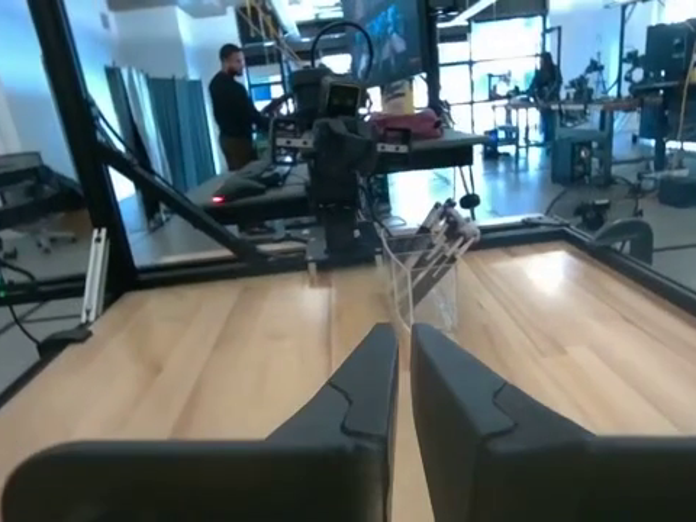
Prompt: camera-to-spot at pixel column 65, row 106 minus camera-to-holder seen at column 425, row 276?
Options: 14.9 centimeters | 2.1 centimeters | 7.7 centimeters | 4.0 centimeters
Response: 14.9 centimeters

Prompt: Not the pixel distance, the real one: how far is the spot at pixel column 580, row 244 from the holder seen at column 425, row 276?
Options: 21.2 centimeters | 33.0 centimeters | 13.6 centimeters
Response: 33.0 centimeters

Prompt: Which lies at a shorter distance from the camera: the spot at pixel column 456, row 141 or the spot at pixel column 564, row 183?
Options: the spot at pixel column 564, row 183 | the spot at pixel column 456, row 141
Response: the spot at pixel column 456, row 141

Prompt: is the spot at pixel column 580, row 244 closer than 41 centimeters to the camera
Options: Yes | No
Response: No

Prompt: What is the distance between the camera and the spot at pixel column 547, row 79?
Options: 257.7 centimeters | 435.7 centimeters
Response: 435.7 centimeters

